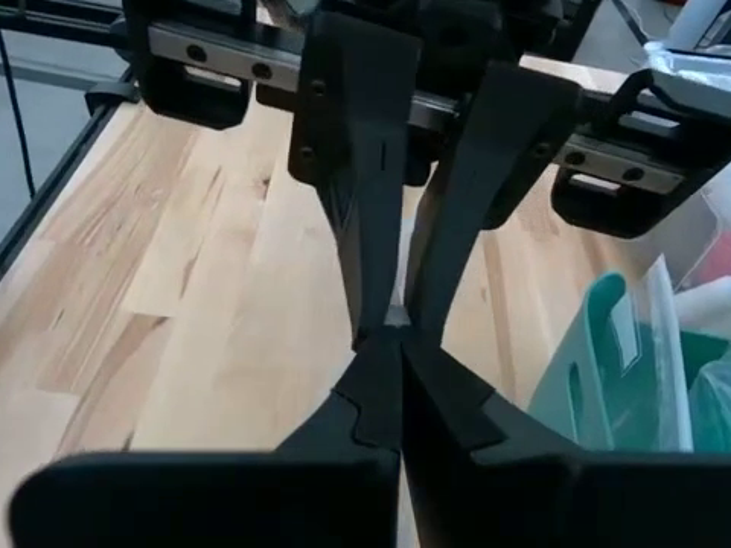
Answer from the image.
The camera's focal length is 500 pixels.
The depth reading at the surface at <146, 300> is 0.397m.
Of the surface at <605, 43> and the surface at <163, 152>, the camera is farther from the surface at <605, 43>.
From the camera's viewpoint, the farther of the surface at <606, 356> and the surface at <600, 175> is the surface at <606, 356>.
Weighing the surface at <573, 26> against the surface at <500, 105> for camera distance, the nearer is the surface at <500, 105>.
